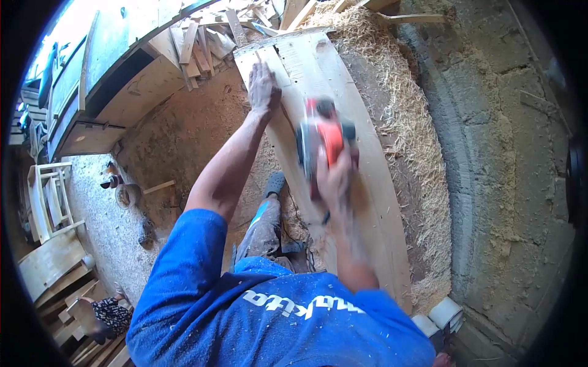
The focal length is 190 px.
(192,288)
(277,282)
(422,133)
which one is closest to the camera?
(192,288)

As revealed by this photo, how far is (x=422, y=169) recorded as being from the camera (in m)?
0.572

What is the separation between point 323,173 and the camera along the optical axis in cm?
37.2

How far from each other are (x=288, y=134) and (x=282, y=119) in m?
0.045

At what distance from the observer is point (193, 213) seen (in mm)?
235

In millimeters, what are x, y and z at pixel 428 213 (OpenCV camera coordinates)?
(537, 132, 599)

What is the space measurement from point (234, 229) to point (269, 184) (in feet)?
1.462

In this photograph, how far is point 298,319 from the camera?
216mm

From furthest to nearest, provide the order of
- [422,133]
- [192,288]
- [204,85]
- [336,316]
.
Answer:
[204,85]
[422,133]
[336,316]
[192,288]

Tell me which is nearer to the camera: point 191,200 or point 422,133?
point 191,200

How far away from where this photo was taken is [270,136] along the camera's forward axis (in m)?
0.505

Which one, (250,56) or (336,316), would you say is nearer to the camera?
(336,316)

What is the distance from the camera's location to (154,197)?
1.249 m

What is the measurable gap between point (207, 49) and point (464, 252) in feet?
6.506

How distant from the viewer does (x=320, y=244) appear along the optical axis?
0.543m

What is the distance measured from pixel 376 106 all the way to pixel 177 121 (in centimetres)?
132.9

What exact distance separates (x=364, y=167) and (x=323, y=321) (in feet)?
1.399

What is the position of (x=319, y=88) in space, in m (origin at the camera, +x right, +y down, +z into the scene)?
(0.072, -0.264, 0.487)

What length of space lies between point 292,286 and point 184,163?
1.272 m

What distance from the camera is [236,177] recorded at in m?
0.323

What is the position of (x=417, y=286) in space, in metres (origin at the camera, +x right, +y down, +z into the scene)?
(0.589, 0.507, 0.643)

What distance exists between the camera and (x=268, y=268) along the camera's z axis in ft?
1.823

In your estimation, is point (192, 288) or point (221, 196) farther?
point (221, 196)
